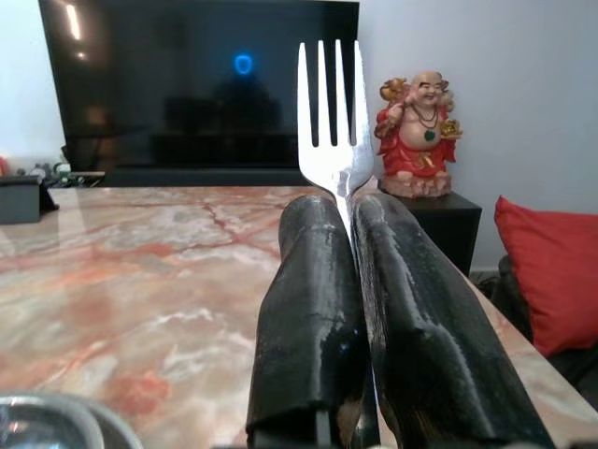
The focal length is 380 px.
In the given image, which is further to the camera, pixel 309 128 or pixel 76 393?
pixel 76 393

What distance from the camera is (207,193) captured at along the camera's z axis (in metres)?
0.865

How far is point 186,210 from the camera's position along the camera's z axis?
0.741m

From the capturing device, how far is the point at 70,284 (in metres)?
0.457

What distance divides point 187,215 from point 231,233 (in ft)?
0.447

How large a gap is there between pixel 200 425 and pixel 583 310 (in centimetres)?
87.3

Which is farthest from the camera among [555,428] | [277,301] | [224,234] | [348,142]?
[224,234]

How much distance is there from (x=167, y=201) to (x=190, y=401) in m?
0.583

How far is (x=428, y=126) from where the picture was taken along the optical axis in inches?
54.98

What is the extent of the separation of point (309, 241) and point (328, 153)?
0.173 feet

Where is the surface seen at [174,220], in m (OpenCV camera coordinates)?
(-0.223, -0.004, 0.684)

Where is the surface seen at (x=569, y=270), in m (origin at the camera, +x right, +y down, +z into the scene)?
(0.612, 0.107, 0.835)

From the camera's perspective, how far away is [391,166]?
146.6 cm

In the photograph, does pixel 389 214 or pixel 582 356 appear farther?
pixel 582 356

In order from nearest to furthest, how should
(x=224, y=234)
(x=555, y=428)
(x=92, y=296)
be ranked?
(x=555, y=428) < (x=92, y=296) < (x=224, y=234)

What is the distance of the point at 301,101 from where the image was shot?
0.136 metres

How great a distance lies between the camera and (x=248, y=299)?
421 mm

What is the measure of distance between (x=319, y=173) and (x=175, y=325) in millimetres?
313

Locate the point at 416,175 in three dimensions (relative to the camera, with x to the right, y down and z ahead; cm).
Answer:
(45.5, -18.0, 142.8)

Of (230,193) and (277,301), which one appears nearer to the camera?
(277,301)

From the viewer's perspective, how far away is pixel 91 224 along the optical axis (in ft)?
2.176

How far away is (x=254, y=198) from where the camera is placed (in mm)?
821

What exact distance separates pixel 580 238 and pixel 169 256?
0.906 meters
